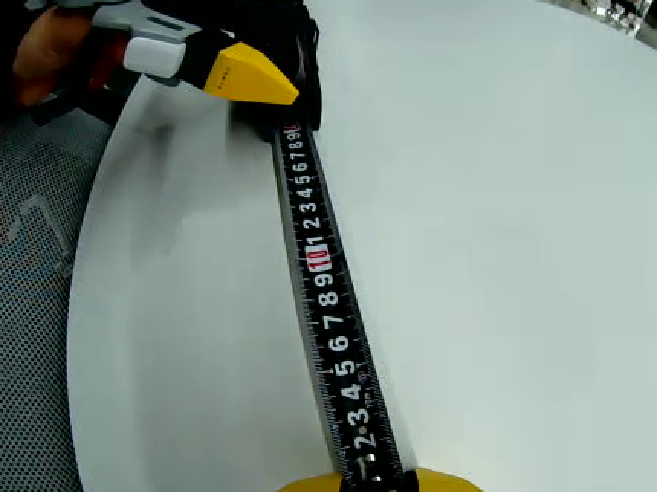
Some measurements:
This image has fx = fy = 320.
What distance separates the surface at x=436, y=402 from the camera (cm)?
12.1cm
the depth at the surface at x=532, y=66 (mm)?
248mm
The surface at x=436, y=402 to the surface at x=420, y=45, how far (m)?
0.305m
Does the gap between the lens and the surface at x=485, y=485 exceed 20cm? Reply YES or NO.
NO
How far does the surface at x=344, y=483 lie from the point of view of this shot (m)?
0.083m
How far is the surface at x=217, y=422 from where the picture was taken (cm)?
12.8cm
